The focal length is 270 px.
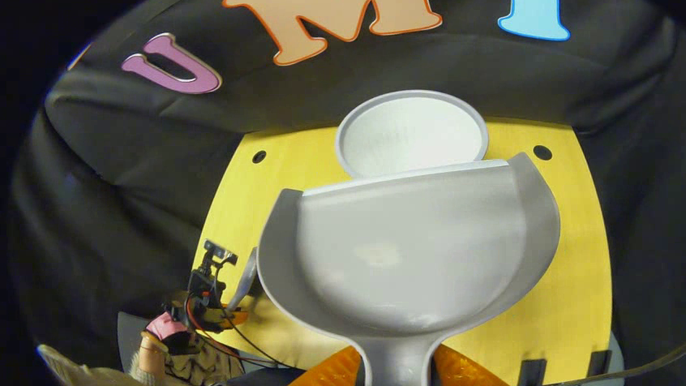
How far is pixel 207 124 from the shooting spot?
2.443ft

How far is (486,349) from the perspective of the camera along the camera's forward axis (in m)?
0.343

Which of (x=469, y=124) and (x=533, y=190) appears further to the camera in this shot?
(x=469, y=124)

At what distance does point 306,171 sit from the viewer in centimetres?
74.0

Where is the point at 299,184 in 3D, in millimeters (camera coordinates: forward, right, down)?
(723, -122, -29)

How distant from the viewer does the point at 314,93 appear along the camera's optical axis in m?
0.599

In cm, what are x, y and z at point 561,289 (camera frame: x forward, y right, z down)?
(34.4, 43.0, 20.4)

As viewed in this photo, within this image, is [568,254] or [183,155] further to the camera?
[183,155]

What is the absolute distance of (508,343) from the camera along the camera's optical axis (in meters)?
0.333

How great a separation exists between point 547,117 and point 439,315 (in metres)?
0.652

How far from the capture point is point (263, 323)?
539mm

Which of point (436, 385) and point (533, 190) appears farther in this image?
point (533, 190)

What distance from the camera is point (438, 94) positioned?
0.384 meters

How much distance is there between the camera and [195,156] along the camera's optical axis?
2.873ft

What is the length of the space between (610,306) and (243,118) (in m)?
1.093

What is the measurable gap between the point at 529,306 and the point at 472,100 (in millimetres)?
525

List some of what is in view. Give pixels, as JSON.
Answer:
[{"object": "bin", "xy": [409, 133]}]

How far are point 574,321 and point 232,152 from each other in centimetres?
122.0
